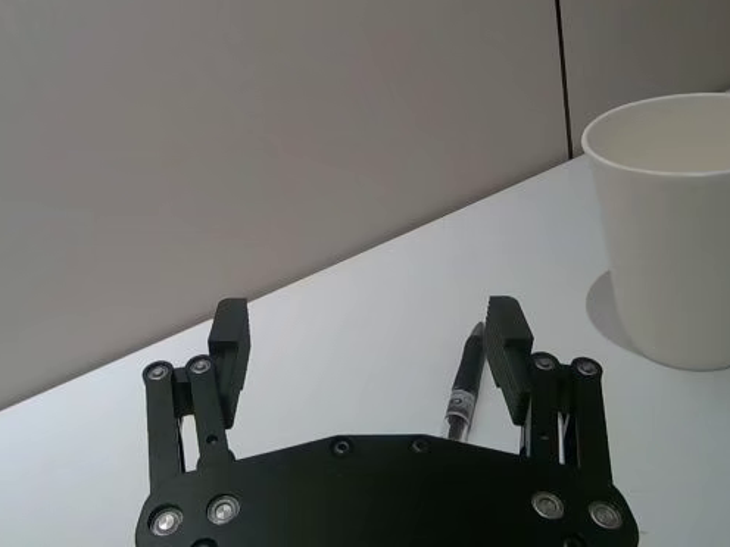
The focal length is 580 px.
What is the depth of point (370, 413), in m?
0.30
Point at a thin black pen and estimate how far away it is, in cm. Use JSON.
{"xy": [465, 383], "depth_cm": 29.2}
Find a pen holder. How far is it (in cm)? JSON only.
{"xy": [695, 231], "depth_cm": 22.4}
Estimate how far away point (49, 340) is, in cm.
37.7
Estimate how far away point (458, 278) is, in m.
0.39
